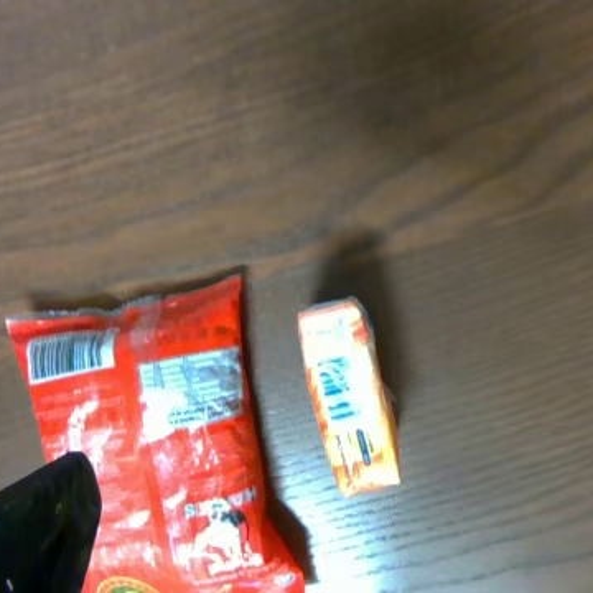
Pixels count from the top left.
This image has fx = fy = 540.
With the camera held level facing south, which way from centre lies the white barcode label at (66, 354), east or west? east
If the red pouch at (132, 369) slid straight toward the gripper, which way would it move across this image, left or right? right
From the camera's view, which side of the gripper is the white barcode label at (66, 354) not on, right or left? right
To slide the packet at (345, 384) away from the red pouch at (132, 369), which way do I push it, right or left, from the camera's view? right
